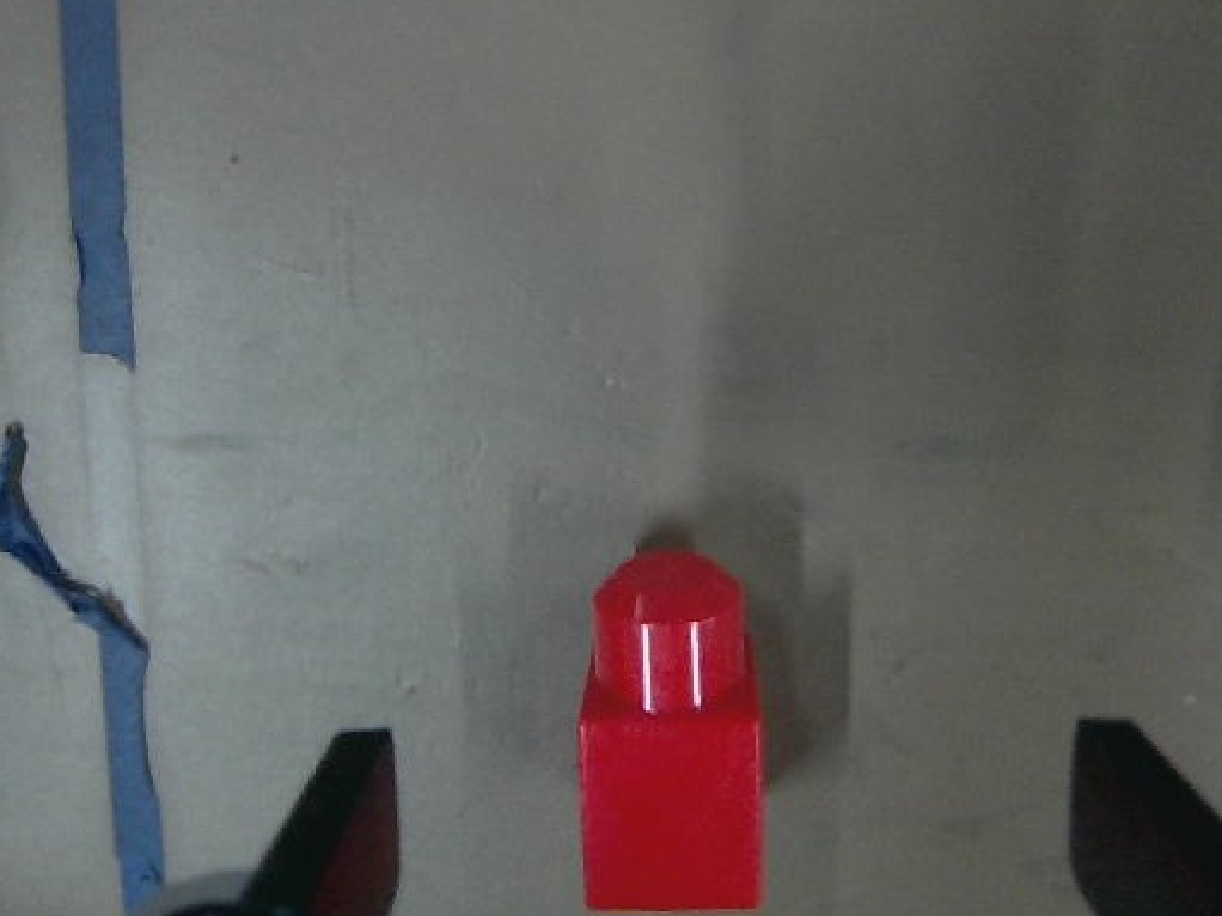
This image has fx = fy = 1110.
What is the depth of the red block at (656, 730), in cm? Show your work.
True size ≈ 3.0 cm
Edges: (579, 730), (761, 730)
Apparent size = 761 - 579 = 182 px
Depth = focal length * true size / apparent size = 1110 * 3.0 / 182 = 18.3 cm
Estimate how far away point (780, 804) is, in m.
0.223
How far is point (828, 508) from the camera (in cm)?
20.8
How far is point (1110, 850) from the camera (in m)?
0.134
